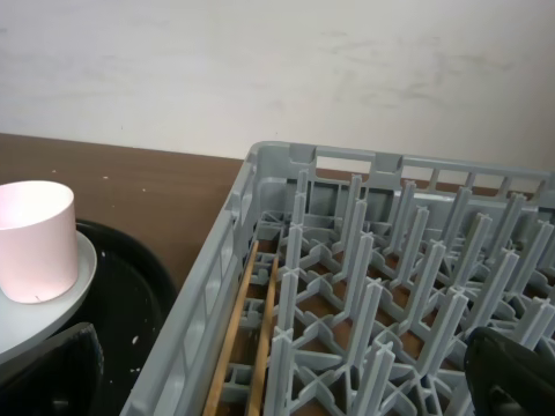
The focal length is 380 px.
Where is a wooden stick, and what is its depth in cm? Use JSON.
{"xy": [217, 380], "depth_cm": 24.9}
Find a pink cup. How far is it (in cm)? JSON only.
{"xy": [35, 260], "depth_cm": 28.7}
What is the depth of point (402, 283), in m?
0.358
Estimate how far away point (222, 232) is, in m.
0.264
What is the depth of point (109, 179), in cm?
54.0
